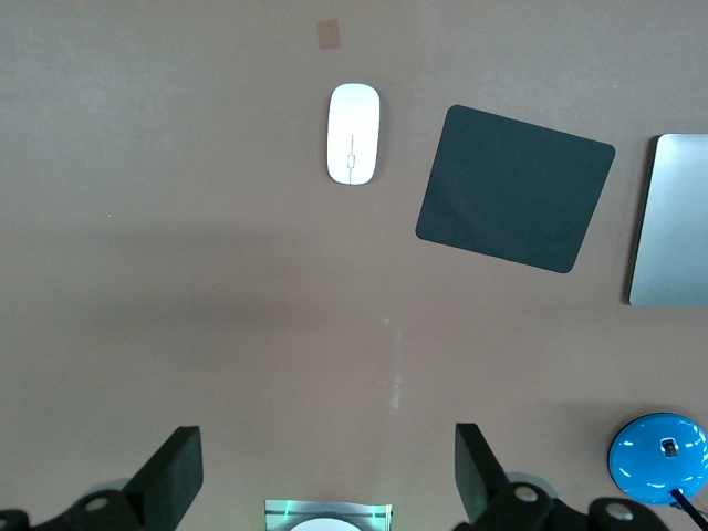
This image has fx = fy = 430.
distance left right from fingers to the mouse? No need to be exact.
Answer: Should be 8 mm to the right.
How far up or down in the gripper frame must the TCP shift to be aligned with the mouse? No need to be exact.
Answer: Go 221 mm up.
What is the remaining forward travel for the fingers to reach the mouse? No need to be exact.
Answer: Approx. 340 mm.
